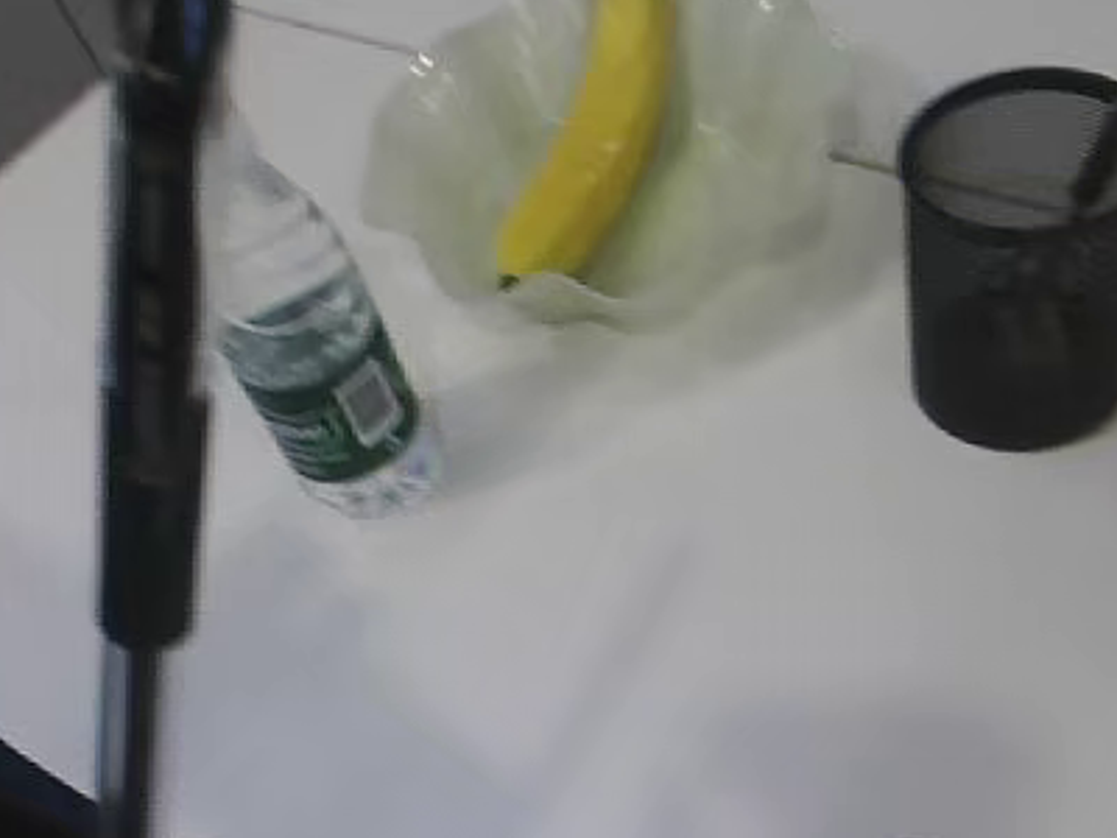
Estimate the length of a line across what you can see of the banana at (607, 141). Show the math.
True size ≈ 4.3 cm
Endpoints: (563, 124), (651, 158)
Size in pixels = √((651 - 563)² + (158 - 124)²) = 94 px
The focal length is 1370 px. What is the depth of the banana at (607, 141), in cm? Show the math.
Depth = focal length · true size / size in pixels = 1370 · 4.3 / 94 = 62.7 cm
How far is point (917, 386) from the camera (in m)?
0.527
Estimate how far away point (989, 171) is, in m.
0.498
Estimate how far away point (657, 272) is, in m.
0.616
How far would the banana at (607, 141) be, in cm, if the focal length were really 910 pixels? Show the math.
Depth = focal length · true size / size in pixels = 910 · 4.3 / 94 = 41.6 cm
